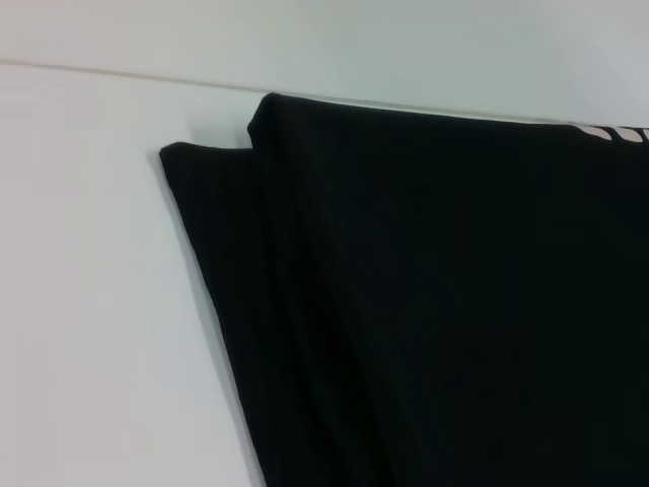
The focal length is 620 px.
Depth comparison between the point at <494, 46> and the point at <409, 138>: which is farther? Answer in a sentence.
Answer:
The point at <494, 46> lies farther out.
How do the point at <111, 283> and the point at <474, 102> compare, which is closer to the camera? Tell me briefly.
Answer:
The point at <111, 283>, I think.
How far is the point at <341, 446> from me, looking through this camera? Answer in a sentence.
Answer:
I'd estimate 22.0 cm.
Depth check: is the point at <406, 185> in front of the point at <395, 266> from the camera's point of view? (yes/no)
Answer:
no
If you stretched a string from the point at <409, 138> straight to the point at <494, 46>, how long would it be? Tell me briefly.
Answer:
Roughly 20.1 cm in a straight line.
